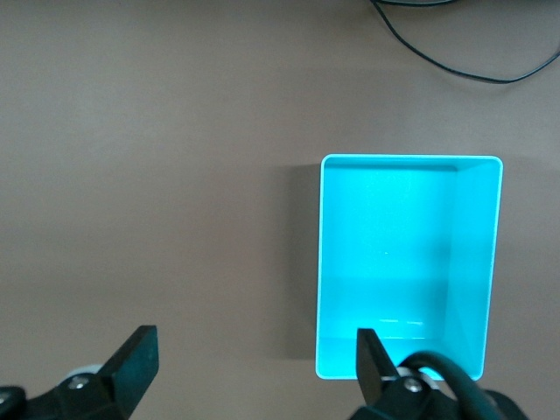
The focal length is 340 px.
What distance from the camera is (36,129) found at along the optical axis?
0.544 m

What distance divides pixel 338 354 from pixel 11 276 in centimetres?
56.6

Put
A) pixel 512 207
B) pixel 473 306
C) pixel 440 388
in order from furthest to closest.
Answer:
pixel 512 207 → pixel 473 306 → pixel 440 388

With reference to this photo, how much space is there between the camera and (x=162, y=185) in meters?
0.553

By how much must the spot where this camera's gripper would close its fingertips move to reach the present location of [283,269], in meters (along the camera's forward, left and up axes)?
(0.405, -0.014, -0.038)

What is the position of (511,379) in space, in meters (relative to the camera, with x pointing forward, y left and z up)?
(0.588, -0.402, -0.295)

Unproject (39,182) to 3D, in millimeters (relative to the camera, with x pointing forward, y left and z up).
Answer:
(555, 401, 48)

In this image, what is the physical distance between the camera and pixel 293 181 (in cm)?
55.0

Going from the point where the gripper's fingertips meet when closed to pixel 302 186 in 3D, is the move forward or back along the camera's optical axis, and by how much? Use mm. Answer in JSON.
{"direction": "forward", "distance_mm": 387}

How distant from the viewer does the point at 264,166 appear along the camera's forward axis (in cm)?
54.8

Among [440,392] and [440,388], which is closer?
[440,392]

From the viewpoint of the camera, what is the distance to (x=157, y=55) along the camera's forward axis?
1.731ft

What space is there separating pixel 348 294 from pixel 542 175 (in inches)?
14.52

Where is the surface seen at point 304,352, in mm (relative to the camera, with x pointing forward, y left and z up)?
(587, -40, -245)

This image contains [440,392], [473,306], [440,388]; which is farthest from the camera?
[473,306]

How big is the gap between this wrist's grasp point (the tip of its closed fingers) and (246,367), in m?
0.481

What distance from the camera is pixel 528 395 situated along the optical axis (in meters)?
0.592

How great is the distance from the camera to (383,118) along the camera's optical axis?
53.6 centimetres

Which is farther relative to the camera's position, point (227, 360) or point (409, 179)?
point (227, 360)

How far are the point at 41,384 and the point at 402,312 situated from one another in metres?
0.650

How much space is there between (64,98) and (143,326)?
53.9cm

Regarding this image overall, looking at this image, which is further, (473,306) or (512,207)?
(512,207)

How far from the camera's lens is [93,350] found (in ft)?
1.937

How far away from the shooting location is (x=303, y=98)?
1.750ft

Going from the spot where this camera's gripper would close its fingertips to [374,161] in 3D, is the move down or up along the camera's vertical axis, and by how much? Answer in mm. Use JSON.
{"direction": "up", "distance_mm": 134}

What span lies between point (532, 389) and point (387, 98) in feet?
1.857

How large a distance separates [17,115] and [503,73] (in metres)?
0.776
